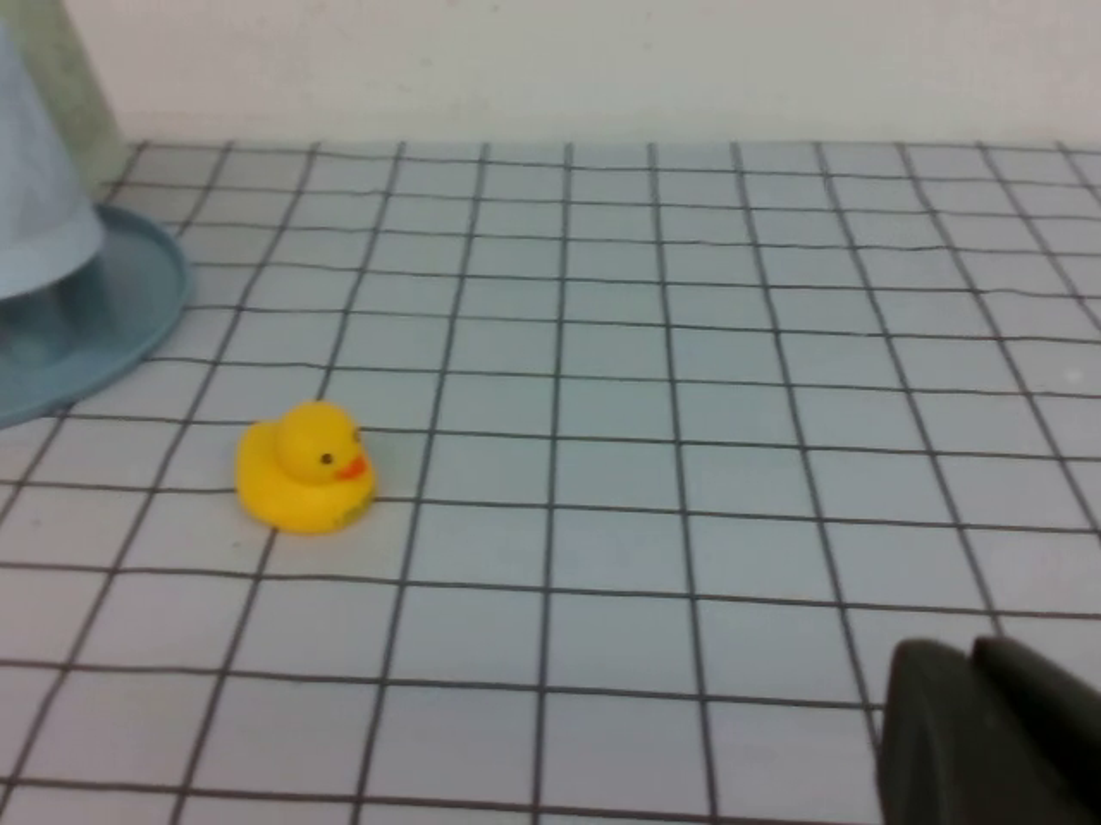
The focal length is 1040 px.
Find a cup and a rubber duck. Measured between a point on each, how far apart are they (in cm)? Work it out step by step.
Cup: at (52, 231), depth: about 33.6 cm
Rubber duck: at (303, 464), depth: about 32.4 cm
Gap across the image: about 11.2 cm
Depth gap = 33.6 - 32.4 = 1.2 cm
Distance = sqrt(gap across the image^2 + depth gap^2) = sqrt(11.2^2 + 1.2^2) = 11.3 cm
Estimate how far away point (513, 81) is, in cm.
53.5
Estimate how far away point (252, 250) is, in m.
0.466
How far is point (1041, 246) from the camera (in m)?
0.488
